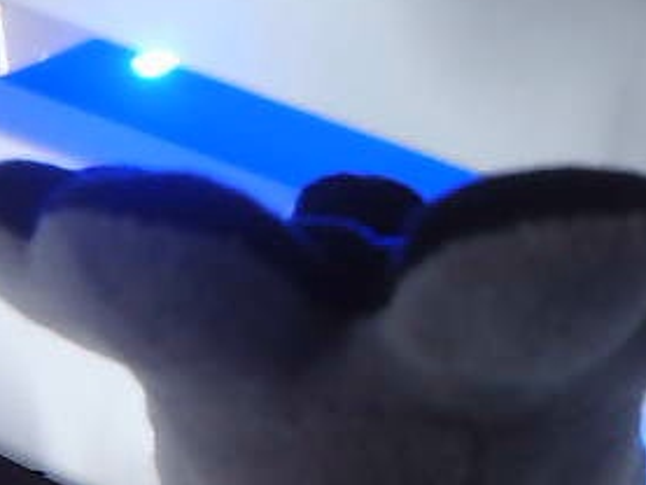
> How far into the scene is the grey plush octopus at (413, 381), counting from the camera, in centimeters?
8.2 cm
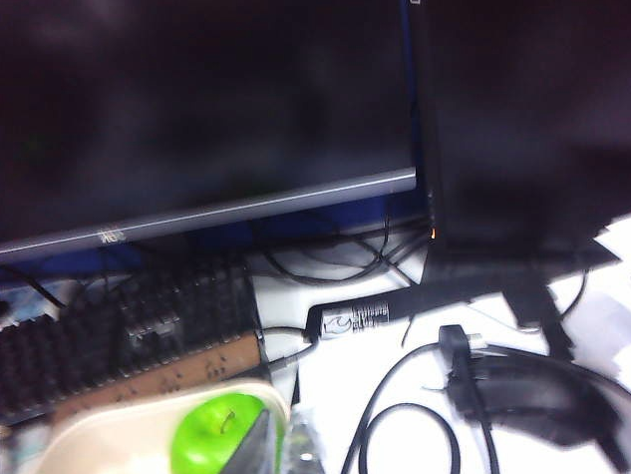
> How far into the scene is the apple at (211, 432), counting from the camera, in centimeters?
31.4 cm
